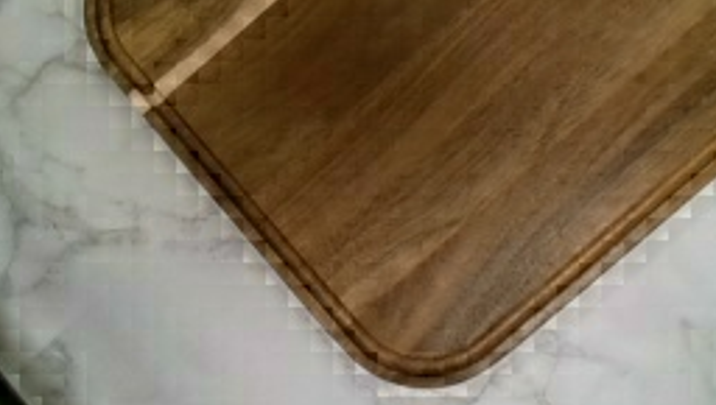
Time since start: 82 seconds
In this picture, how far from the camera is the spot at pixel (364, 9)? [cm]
46.2 centimeters

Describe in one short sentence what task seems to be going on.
No clear task is visible; the camera is just viewing a wooden board on a marble-look surface.

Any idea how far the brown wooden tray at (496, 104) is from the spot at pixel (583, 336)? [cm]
13.0 centimeters

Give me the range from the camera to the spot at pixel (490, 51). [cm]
45.0 centimeters

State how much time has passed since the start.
82 seconds

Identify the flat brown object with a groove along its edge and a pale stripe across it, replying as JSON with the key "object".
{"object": "wooden cutting board"}

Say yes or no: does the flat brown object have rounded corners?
Yes, it does.

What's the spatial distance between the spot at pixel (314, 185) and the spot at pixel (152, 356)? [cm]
13.0 centimeters

